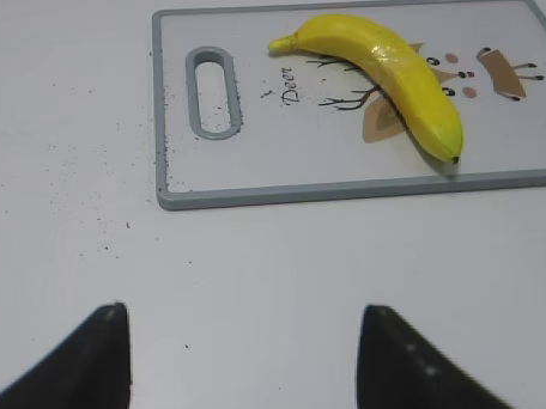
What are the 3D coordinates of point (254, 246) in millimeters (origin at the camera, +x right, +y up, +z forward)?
(-12, -28, 391)

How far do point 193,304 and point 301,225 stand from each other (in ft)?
0.308

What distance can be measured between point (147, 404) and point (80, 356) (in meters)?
0.249

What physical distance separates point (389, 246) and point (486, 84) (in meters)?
0.187

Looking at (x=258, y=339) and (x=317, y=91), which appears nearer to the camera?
(x=258, y=339)

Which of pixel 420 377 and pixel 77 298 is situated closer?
pixel 420 377

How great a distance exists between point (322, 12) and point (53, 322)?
36.7 centimetres

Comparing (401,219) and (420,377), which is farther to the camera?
(401,219)

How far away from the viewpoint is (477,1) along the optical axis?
1.859 ft

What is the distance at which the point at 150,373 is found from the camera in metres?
0.334

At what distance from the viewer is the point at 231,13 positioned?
546mm

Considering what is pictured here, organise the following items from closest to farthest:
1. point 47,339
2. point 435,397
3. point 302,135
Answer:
point 435,397, point 47,339, point 302,135

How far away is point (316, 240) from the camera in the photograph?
15.64 inches

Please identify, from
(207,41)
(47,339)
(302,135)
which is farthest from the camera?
(207,41)

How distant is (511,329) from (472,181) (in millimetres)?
111

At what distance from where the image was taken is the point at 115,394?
105mm

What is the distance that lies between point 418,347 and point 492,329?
28.7 centimetres

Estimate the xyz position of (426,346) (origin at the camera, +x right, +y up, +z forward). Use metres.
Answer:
(0.026, -0.024, 0.102)

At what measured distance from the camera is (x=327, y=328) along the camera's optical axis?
35.7 centimetres

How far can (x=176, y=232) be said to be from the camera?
39.6cm

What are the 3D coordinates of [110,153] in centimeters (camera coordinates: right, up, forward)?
(-12.3, 3.9, 43.7)

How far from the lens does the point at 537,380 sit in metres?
0.344

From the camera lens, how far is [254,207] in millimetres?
413
